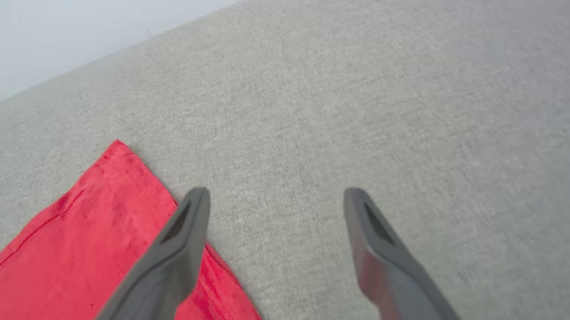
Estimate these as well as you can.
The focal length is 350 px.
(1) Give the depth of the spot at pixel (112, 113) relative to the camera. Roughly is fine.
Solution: 31 centimeters
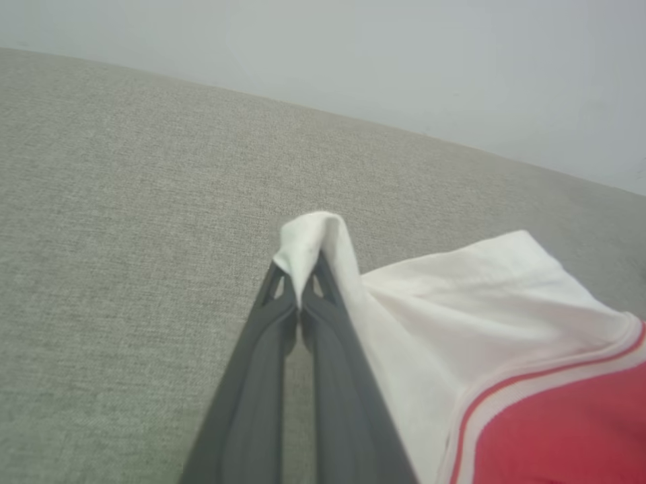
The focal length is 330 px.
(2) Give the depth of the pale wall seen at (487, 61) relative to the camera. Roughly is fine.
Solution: 50 centimeters
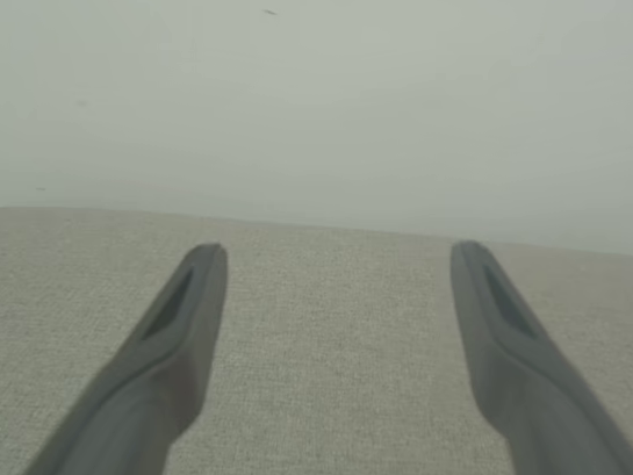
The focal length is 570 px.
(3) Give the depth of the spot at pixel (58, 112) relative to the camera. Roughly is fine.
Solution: 67 centimeters
